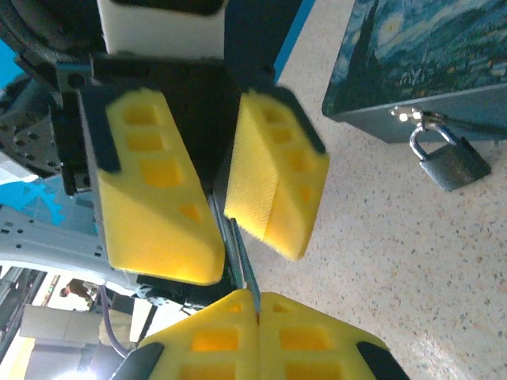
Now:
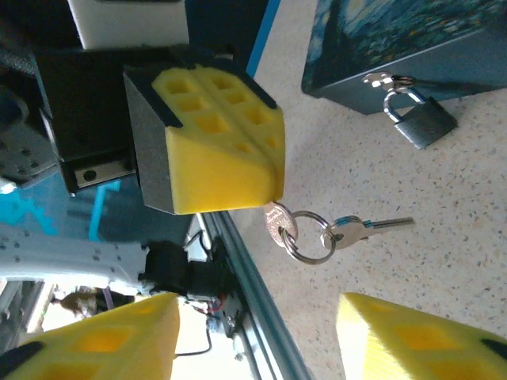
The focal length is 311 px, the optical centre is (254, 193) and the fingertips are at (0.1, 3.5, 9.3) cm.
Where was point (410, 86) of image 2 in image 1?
[442, 124]
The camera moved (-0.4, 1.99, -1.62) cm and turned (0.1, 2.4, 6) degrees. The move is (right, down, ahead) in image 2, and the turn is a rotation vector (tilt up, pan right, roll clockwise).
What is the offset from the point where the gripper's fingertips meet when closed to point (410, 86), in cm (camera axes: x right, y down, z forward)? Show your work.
Match in image 1: (442, 124)
Lens distortion: small
Without the rotation = (442, 124) rotated by (-0.1, -2.4, -6) degrees = (417, 108)
Disparity in y = 108 - 86 = 22 px
Pixels from centre = 108 - 193 = -85 px
Depth = (focal length * move down - pixels from centre * move ahead) / disparity = (311 * 1.99 - (-85) * (-1.62)) / 22 = (618.89 - 137.7) / 22 = 481.19 / 22 = 21.9 cm
Right of the camera = (x - centre x) * depth / focal length = (410 - 254) * 21.9 / 311 = 11.0 cm
Down from the camera = (y - centre y) * depth / focal length = (86 - 193) * 21.9 / 311 = -7.5 cm
From the fingertips = (right, down, depth) - fingertips = (11.0, -7.5, 21.9) - (0.1, 3.5, 9.3) = (10.9, -11.0, 12.6) cm
Between the fingers? no
